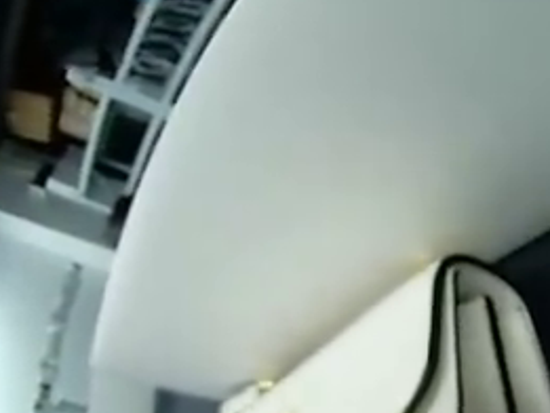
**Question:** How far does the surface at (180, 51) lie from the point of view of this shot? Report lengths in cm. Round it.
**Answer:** 254 centimetres

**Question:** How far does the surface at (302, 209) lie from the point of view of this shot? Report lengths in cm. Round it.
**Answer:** 17 centimetres

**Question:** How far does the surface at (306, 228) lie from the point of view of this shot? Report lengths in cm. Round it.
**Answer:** 17 centimetres

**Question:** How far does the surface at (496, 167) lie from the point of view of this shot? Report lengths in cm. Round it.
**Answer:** 14 centimetres

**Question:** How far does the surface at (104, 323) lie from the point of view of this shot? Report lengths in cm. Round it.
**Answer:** 26 centimetres

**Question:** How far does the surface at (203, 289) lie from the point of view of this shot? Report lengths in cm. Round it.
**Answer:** 21 centimetres

